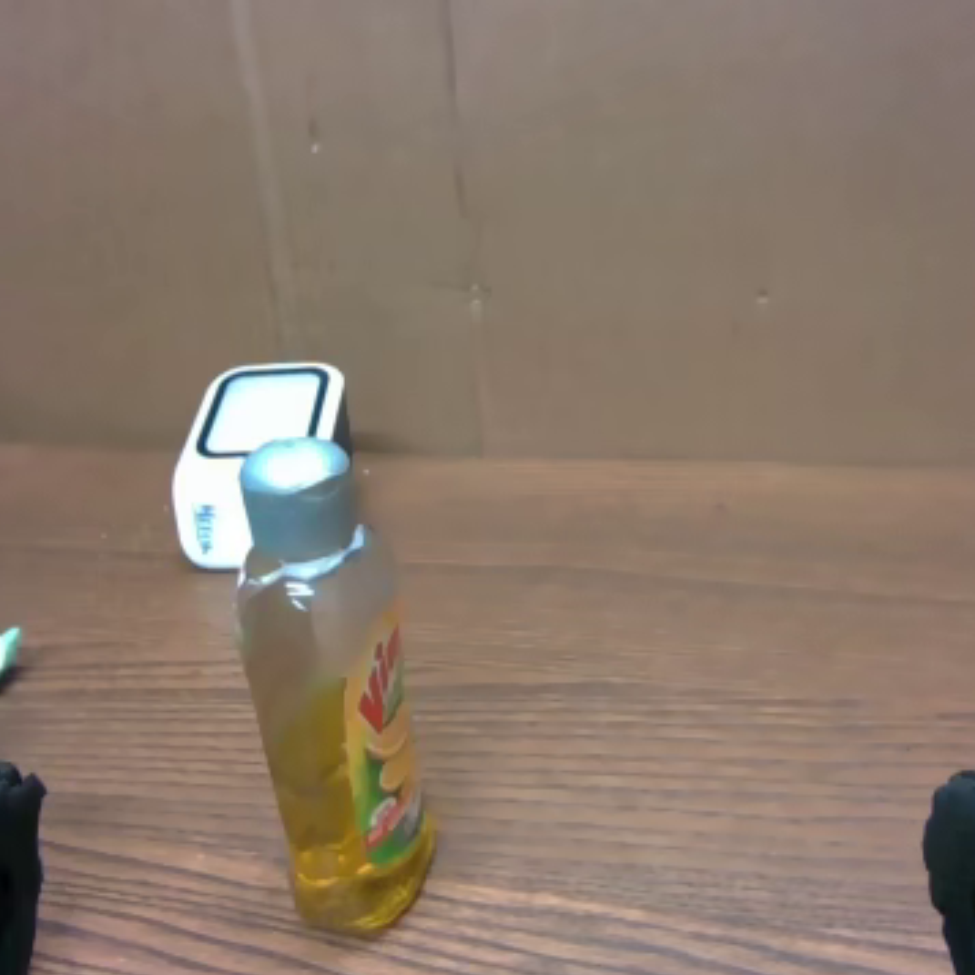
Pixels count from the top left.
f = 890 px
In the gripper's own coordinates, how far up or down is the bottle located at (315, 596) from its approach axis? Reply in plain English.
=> Move 0.060 metres down.
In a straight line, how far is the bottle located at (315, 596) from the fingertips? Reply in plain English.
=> I estimate 0.163 metres.
